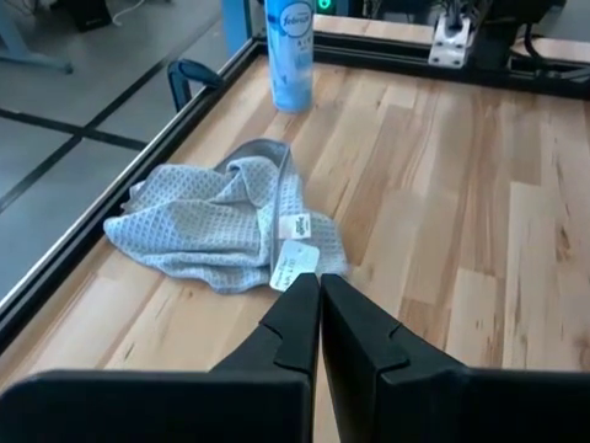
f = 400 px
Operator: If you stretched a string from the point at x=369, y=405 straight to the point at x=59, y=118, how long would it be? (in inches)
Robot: around 100.0 inches
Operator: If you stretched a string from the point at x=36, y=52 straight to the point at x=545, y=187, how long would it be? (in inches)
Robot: around 129.7 inches
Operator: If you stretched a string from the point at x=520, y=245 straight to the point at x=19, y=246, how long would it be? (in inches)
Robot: around 69.3 inches
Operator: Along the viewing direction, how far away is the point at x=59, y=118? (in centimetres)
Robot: around 215.4 centimetres
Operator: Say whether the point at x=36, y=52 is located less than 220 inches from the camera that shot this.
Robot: yes
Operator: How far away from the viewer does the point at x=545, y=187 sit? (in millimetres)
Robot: around 459 millimetres
